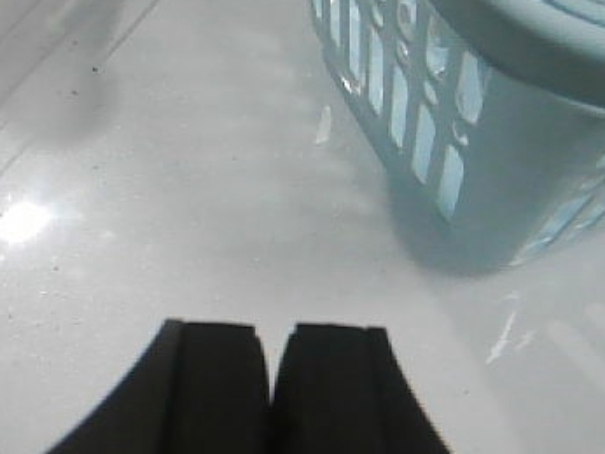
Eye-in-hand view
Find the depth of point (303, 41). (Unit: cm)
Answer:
Maybe 41.8 centimetres.
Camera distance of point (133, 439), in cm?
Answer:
It's 8.5 centimetres away.
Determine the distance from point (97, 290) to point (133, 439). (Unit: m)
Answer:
0.277 metres or so.
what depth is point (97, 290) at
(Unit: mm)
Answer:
About 354 millimetres.
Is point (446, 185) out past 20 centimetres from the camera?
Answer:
Yes
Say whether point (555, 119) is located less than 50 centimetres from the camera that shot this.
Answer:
Yes
